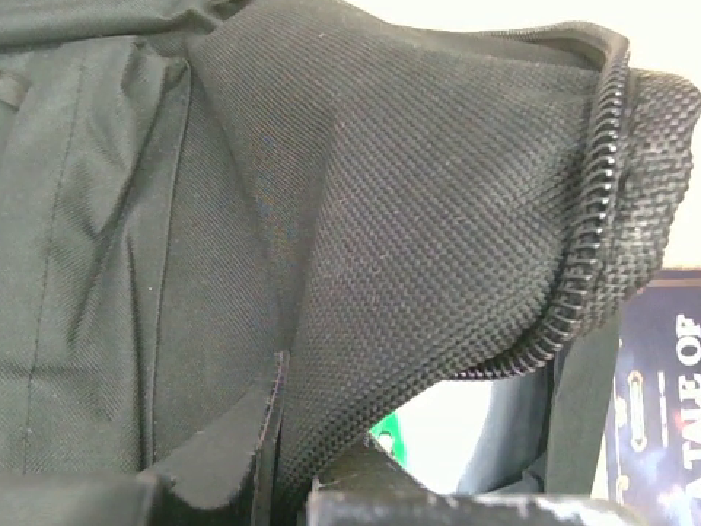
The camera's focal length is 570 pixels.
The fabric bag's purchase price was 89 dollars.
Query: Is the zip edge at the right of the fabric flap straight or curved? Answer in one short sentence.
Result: The zip edge is curved.
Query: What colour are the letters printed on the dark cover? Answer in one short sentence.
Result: The letters are white.
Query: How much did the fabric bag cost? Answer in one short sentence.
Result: The fabric bag cost 89 dollars.
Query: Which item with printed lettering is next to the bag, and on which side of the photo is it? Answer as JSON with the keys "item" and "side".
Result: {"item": "book", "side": "right"}
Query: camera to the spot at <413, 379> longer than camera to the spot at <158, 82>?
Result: No
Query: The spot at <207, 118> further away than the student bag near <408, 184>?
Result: Yes
